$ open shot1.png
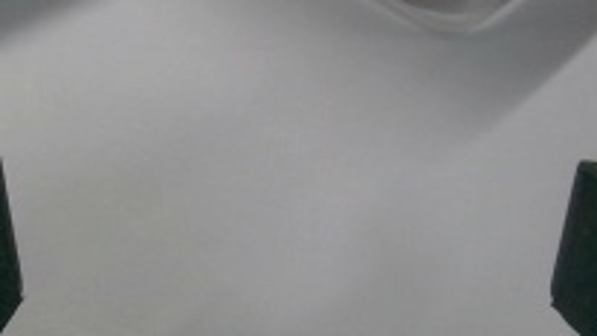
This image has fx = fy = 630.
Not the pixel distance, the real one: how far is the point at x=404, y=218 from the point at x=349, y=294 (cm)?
~2.7cm.
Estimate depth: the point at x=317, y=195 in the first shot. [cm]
~16.5cm.
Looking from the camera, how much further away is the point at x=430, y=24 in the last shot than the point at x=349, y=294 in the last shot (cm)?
~6.3cm.
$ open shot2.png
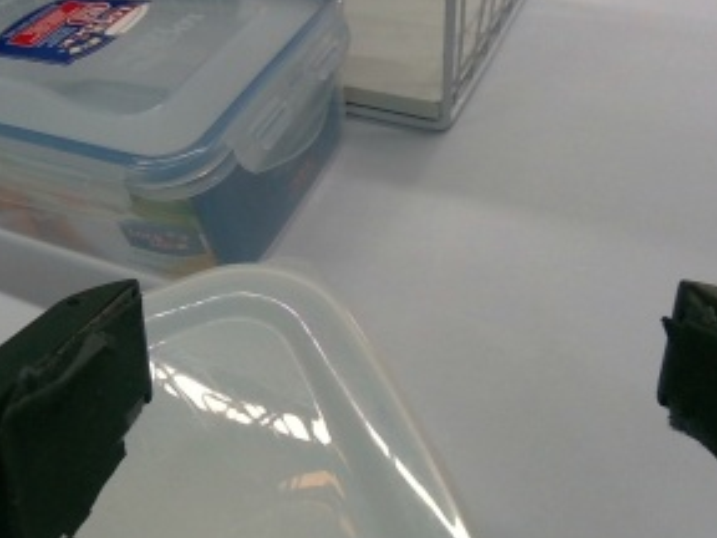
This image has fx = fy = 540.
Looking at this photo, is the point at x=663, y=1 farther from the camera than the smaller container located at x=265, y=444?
Yes.
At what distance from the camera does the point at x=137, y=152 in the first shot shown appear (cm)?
~16.7cm.
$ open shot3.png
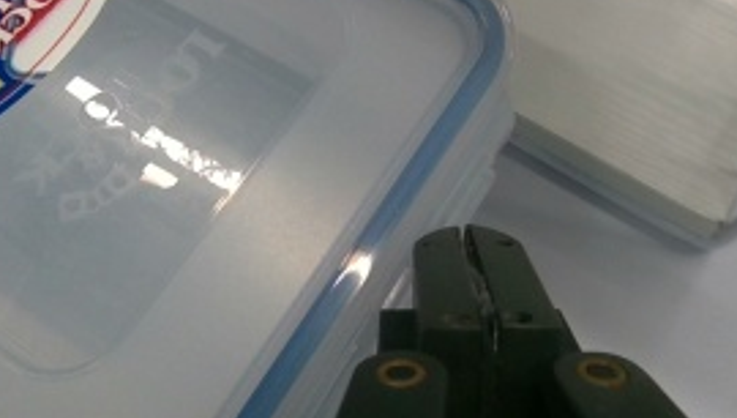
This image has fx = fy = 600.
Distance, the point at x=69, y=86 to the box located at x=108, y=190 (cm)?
~3.5cm.
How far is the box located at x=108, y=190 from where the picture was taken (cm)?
~17.2cm.
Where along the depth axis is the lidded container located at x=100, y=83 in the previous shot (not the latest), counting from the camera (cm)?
~18.0cm.
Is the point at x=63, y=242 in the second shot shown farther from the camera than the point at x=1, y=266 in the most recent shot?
Yes.
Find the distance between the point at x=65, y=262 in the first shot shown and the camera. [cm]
~14.5cm.
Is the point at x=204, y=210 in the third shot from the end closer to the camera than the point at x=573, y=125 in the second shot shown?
Yes.
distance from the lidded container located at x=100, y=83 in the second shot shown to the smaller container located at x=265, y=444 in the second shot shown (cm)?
~13.1cm.
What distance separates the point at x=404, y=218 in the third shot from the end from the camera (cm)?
~16.4cm.
